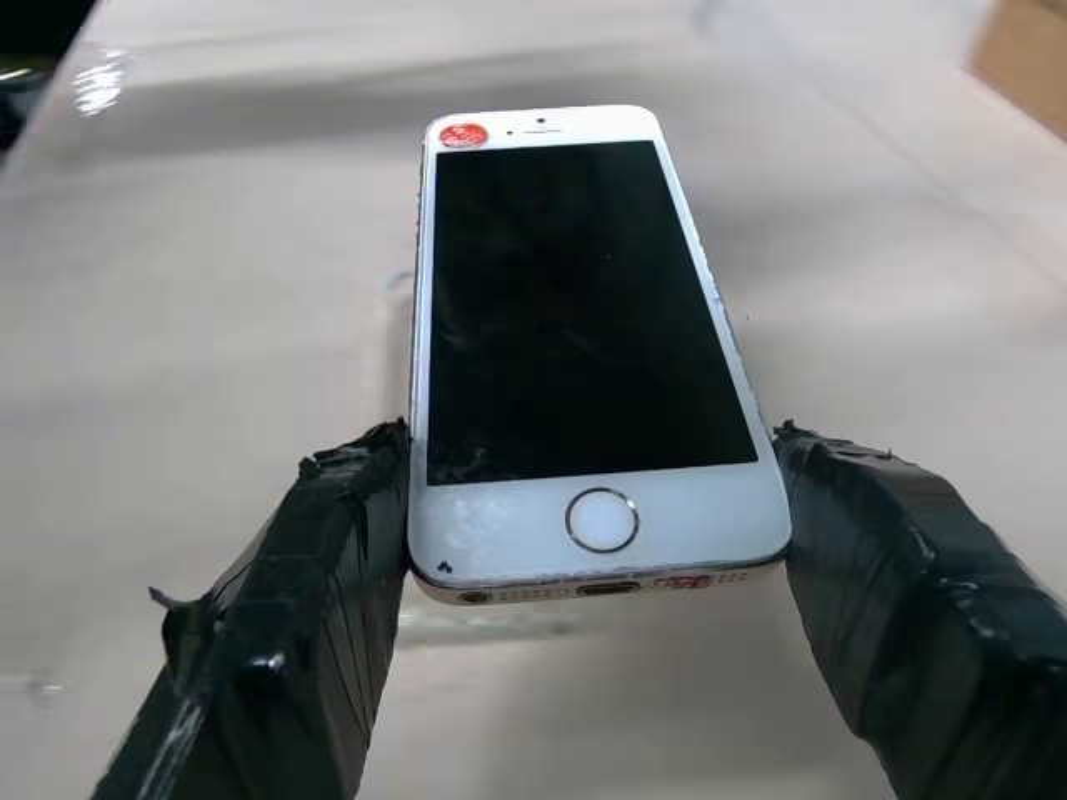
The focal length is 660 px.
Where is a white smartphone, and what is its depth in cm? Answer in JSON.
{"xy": [594, 457], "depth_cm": 9.9}
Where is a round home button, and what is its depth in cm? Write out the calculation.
Position in the image: (602, 520)
Endpoints: (566, 520), (639, 520)
Apparent size = 639 - 566 = 73 px
Real size ≈ 1.0 cm
Distance from the camera = focal length × real size / apparent size = 660 × 1.0 / 73 = 9.0 cm
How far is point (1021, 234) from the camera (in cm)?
23.6
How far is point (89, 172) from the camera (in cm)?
26.8
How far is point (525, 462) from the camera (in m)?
0.099
